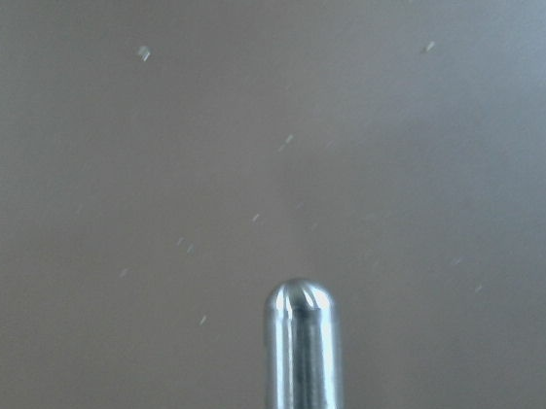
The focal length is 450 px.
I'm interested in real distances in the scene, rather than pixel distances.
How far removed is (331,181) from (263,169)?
3.9cm

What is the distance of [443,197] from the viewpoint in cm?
25.8

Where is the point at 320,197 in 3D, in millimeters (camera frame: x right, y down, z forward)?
(27, -4, 252)

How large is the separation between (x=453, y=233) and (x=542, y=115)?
9.8 centimetres

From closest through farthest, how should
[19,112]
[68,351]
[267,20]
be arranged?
[68,351] < [19,112] < [267,20]

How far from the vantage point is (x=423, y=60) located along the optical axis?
0.278 meters

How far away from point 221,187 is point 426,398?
15.4 cm

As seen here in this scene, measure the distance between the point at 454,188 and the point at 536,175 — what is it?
2.07 inches

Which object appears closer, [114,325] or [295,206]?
[114,325]

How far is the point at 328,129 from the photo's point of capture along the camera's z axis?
10.32 inches

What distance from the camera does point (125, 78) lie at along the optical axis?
259 mm

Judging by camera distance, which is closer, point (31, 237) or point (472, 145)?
point (31, 237)

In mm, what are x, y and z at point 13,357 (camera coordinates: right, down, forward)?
(-127, 75, 220)

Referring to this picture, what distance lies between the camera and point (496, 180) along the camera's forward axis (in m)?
0.263

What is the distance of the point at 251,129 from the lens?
258mm

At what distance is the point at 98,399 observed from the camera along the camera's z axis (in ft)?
0.718

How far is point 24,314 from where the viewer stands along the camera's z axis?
225 millimetres

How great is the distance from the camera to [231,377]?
0.742ft

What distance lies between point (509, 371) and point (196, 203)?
0.189m

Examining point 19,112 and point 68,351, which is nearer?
point 68,351

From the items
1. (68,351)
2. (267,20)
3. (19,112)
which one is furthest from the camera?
(267,20)

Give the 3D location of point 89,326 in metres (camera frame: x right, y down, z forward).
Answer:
(-0.092, 0.061, 0.226)

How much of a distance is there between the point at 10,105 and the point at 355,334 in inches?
8.88
